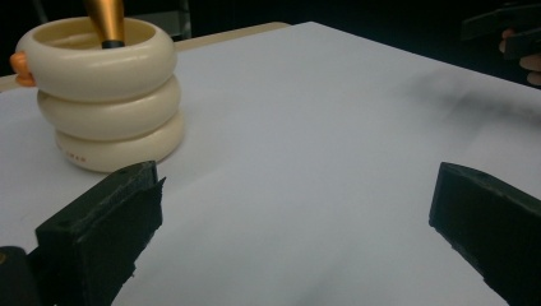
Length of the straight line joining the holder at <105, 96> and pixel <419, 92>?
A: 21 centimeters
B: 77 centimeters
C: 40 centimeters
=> C
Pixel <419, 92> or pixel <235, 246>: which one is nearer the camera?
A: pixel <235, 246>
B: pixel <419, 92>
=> A
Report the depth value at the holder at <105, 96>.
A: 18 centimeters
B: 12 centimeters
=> A
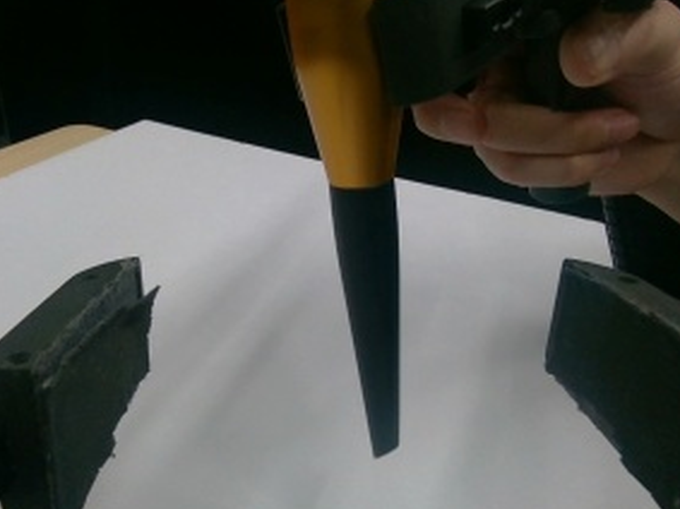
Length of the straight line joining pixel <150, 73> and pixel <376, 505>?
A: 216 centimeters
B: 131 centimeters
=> B
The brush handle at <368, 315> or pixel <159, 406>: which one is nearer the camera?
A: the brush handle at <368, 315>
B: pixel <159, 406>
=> A
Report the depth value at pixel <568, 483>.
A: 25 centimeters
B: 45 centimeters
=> A
